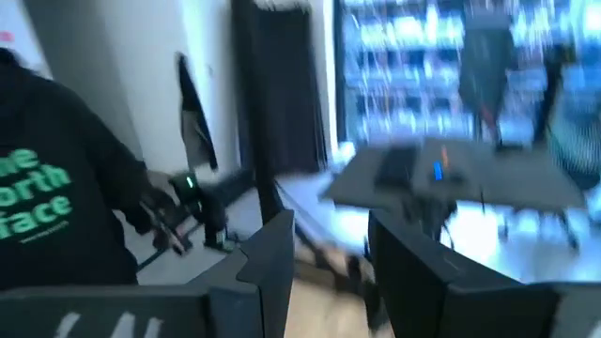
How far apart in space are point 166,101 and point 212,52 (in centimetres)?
72.2

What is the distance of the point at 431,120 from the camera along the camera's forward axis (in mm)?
3774

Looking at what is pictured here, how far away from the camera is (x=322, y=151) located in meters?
3.759

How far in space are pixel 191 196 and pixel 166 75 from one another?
2.673 m

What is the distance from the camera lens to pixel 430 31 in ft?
11.204

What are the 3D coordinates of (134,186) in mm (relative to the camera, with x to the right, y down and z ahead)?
(-416, 38, 729)

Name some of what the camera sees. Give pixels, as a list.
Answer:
- dark shirt [47, 188]

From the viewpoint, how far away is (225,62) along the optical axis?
10.838 feet

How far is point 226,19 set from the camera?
125.90 inches

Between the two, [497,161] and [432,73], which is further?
[432,73]

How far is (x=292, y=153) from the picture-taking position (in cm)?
353.5

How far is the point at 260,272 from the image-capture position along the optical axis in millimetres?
62

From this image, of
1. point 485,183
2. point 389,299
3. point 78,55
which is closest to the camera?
point 389,299

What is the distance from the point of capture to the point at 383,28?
3.601 m

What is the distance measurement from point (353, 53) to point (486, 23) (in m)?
3.040

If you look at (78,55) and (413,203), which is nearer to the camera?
(413,203)

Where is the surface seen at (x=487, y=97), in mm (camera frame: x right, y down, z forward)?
(576, -235, 967)

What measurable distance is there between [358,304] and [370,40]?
356.8 cm
